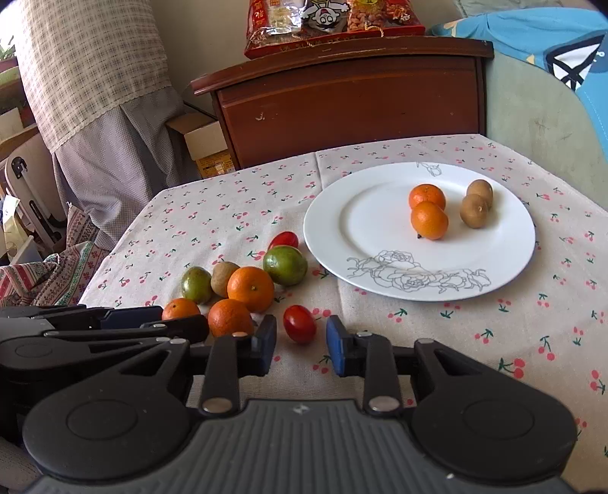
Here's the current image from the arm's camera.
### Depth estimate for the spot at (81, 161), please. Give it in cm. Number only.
46.7

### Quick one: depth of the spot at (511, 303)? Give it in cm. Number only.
14.6

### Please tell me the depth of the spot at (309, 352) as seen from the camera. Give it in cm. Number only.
15.9

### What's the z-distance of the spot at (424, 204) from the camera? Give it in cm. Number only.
19.9

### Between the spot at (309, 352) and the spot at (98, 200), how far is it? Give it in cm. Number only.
60.0

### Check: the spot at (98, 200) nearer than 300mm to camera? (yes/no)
No.

